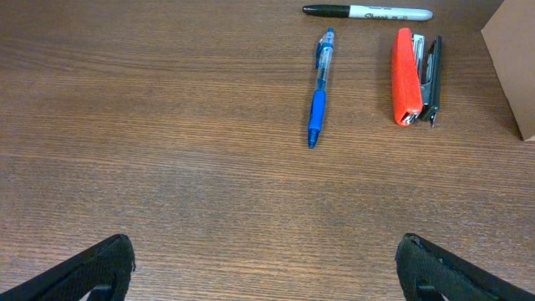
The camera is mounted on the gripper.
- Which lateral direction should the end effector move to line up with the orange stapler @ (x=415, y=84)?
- Right.
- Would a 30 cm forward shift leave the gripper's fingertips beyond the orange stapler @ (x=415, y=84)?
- Yes.
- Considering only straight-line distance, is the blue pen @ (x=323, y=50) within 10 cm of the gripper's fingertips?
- No.
